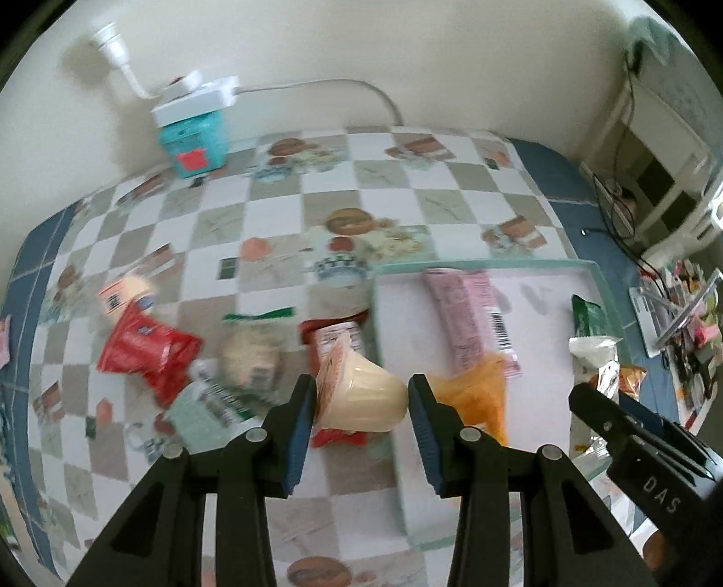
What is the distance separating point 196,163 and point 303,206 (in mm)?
182

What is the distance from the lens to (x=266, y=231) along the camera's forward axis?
0.928ft

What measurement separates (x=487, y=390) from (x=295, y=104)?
1.397ft

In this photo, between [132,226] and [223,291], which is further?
[132,226]

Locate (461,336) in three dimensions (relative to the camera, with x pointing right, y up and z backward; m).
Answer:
(0.079, -0.033, -0.210)

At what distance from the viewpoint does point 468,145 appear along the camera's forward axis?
0.382 metres

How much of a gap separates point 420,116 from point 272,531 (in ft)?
1.833

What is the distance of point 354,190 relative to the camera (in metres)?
0.318

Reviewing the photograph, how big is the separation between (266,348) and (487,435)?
0.175 metres

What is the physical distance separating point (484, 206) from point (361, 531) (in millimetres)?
370

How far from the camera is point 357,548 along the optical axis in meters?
0.153

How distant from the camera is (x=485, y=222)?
0.309m

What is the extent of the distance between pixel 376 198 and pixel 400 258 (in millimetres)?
87

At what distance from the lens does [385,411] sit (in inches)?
4.16

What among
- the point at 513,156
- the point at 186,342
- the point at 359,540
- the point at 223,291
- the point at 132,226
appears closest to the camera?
the point at 359,540

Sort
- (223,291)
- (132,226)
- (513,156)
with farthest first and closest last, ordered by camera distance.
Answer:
(513,156)
(132,226)
(223,291)

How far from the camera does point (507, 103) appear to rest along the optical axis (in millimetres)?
366

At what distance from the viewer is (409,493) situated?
0.176 m

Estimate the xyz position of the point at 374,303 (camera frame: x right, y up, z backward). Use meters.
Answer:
(0.010, -0.007, -0.219)

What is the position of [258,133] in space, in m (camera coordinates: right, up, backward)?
(-0.158, 0.251, -0.367)

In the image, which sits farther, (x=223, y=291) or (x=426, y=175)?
(x=426, y=175)

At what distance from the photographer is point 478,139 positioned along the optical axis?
0.390 m
